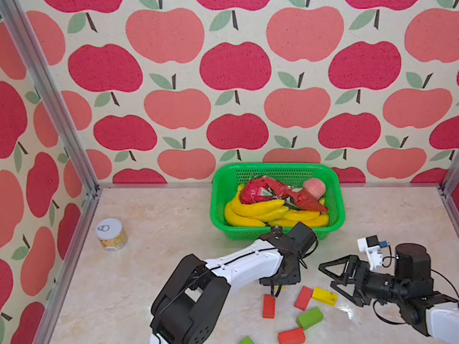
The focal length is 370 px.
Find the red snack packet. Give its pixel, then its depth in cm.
(256, 190), 110.4 cm
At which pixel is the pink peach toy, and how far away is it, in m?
(316, 186), 1.138 m
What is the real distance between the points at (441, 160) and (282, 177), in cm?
51.6
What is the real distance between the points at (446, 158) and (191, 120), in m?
0.813
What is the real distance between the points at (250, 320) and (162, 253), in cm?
32.4
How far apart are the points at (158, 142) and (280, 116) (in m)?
0.379
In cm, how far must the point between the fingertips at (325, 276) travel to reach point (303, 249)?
9.1
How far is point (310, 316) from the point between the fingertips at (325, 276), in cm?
12.8
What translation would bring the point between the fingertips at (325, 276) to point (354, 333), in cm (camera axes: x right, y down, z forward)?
8.1, 14.9, 5.5
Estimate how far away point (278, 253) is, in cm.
72.0
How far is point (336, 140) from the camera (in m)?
1.152
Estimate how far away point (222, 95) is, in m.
1.040
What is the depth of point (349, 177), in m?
1.236
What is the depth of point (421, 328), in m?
0.670
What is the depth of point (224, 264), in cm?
62.5
